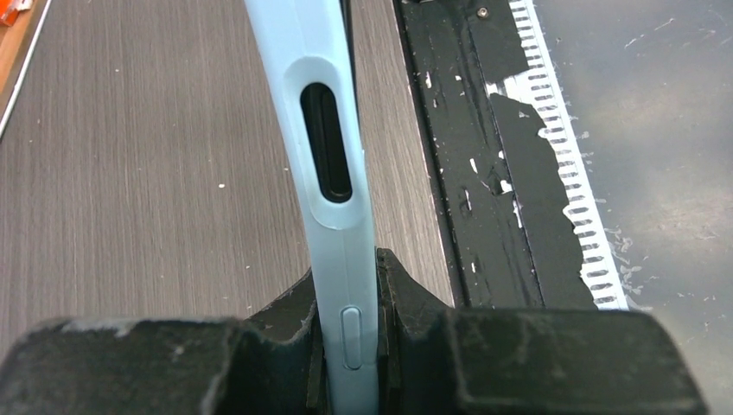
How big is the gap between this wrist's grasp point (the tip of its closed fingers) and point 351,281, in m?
0.080

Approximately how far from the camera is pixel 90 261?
339mm

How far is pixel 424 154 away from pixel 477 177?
5.3 cm

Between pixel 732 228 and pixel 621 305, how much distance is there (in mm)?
118

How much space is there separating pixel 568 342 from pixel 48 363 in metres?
0.045

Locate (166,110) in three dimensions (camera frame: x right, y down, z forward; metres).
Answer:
(-0.198, -0.097, 0.368)

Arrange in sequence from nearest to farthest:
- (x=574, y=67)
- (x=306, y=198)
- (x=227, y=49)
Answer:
(x=306, y=198), (x=574, y=67), (x=227, y=49)

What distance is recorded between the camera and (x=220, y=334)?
3.3 cm

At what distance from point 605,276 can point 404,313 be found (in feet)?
0.991

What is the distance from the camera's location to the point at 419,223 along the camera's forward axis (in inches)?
13.06

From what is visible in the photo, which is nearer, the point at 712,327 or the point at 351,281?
the point at 351,281

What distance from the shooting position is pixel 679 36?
0.353m

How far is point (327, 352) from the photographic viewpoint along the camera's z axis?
0.257ft

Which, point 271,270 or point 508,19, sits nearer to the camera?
point 271,270

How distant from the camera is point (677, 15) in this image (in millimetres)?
358

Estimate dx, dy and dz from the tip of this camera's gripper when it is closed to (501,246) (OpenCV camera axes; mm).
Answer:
(120, 15, 173)

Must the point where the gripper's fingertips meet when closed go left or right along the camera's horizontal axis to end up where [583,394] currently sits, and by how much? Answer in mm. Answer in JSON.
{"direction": "right", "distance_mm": 21}

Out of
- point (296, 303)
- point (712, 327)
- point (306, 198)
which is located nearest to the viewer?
point (306, 198)

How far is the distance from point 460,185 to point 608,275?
144 millimetres

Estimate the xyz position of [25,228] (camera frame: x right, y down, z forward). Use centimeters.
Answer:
(-32.1, 1.9, 34.8)

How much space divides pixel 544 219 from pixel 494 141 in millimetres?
82

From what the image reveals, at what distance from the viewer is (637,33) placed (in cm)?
35.7

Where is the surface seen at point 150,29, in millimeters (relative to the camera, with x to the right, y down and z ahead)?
(-226, -188, 388)

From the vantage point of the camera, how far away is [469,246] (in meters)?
0.325

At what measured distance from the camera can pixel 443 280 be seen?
32.0 cm

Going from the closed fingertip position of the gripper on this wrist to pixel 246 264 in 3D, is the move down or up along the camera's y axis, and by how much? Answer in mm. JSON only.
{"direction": "down", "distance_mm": 32}
